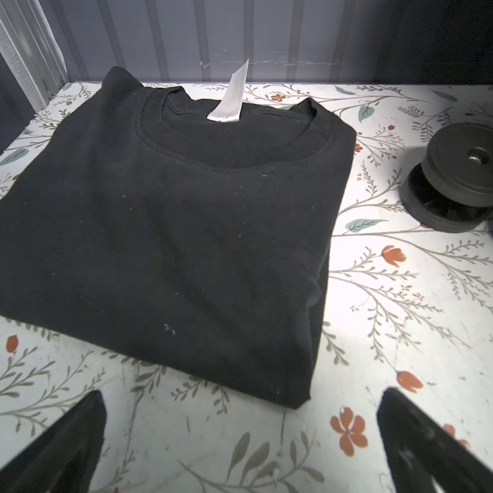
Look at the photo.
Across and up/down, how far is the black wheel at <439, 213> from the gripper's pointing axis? right by 13.9 centimeters and up by 2.2 centimeters
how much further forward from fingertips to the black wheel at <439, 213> around 11.7 centimeters
